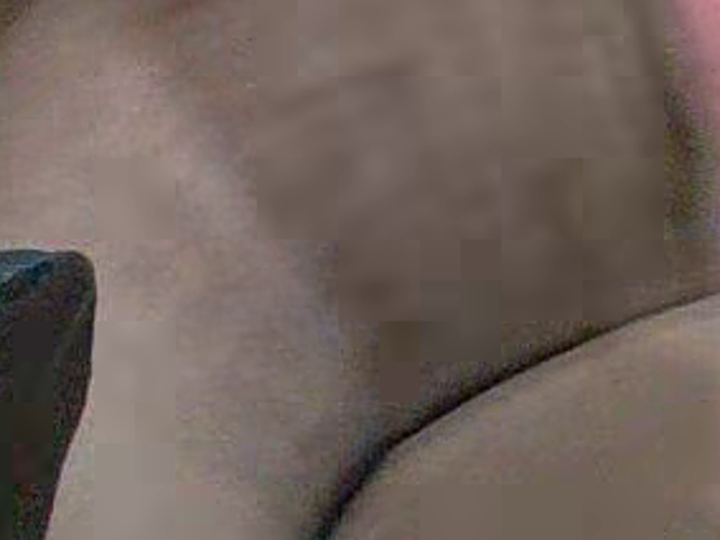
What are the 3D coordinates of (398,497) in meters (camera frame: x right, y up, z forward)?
(0.023, -0.139, 0.645)

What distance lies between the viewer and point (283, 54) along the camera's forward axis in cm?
55.9

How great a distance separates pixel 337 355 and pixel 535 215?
0.489 feet

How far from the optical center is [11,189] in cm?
47.2

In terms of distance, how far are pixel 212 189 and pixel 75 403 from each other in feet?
1.439

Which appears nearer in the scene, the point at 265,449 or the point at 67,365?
the point at 67,365

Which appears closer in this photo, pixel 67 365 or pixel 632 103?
pixel 67 365

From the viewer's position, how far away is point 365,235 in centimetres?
58.9

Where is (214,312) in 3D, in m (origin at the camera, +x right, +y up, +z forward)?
(-0.073, -0.021, 0.525)

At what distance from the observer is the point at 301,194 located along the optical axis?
1.857ft

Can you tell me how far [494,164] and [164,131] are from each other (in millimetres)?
199

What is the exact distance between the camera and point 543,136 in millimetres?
615

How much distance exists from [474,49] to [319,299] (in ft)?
0.557

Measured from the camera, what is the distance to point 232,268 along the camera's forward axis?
1.761ft

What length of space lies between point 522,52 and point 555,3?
0.035 metres

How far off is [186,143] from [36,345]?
0.452 meters

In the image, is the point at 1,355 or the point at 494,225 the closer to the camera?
the point at 1,355

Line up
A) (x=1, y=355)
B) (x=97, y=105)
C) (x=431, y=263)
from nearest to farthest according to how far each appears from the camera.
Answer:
1. (x=1, y=355)
2. (x=97, y=105)
3. (x=431, y=263)

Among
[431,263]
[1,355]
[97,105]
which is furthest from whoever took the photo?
[431,263]

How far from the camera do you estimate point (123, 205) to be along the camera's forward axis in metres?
0.499

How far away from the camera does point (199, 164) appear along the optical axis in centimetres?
53.2

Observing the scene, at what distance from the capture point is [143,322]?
488 mm

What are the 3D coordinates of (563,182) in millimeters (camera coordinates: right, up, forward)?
(124, 54, 627)
